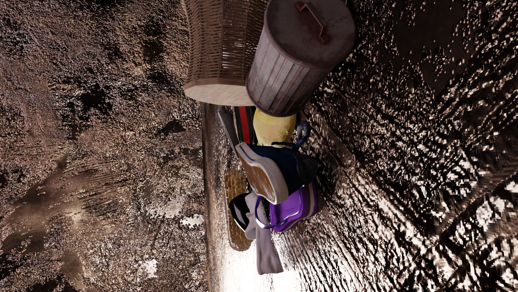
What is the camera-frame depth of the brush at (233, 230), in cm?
123.1
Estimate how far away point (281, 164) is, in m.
0.666
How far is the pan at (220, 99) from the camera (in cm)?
123.0
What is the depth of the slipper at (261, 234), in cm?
95.1
